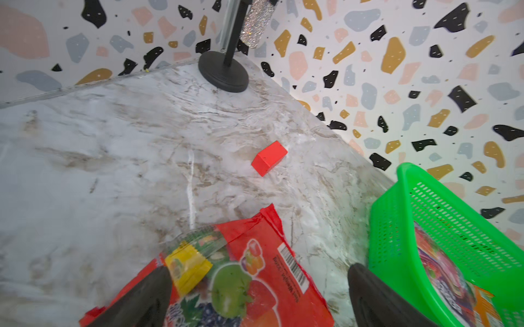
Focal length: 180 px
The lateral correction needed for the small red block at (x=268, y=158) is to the right.
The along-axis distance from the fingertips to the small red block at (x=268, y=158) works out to 19.8 centimetres.
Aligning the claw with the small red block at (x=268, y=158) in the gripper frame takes 1.5 centimetres to the right and 2.5 centimetres down.
